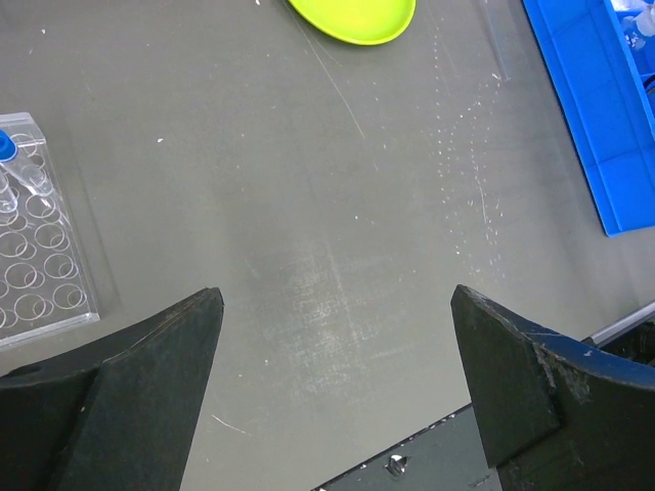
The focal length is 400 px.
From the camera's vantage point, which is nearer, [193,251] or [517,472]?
[517,472]

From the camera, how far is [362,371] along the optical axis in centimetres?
33.0

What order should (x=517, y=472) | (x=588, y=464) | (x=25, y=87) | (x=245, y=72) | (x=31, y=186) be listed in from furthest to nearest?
1. (x=245, y=72)
2. (x=25, y=87)
3. (x=31, y=186)
4. (x=517, y=472)
5. (x=588, y=464)

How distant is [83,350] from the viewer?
89mm

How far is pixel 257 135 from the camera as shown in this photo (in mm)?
330

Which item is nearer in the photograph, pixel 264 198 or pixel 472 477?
pixel 264 198

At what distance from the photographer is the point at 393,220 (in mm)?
367

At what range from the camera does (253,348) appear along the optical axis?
299 millimetres

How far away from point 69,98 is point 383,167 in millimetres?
254

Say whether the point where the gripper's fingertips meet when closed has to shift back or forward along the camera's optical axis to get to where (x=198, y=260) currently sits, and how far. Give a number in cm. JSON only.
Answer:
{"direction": "forward", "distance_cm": 14.6}

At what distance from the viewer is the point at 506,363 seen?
0.100m

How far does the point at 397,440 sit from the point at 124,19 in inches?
15.73

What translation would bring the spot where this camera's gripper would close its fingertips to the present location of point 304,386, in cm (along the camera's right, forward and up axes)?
(-2.3, 16.0, -8.9)

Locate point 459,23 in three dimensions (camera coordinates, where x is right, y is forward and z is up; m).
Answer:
(0.142, 0.446, 0.252)

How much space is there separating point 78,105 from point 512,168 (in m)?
0.410

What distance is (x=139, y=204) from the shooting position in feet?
0.940

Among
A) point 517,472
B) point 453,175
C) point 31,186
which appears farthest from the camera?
point 453,175

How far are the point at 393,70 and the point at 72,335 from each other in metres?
0.357

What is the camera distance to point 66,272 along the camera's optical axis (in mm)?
239

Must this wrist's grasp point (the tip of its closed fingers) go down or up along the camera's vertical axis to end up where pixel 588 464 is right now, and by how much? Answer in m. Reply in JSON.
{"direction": "down", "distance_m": 0.019}

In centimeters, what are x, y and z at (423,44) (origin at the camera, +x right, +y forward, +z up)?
(9.5, 41.9, 21.3)

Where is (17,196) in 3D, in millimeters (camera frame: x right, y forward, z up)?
(-190, 239, 30)

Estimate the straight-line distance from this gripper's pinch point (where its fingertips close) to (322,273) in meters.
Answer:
0.182

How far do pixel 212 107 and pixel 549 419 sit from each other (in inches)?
12.36

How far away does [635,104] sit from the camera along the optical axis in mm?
416

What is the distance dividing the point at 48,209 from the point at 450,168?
339mm

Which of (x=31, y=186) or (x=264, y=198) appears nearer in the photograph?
(x=31, y=186)
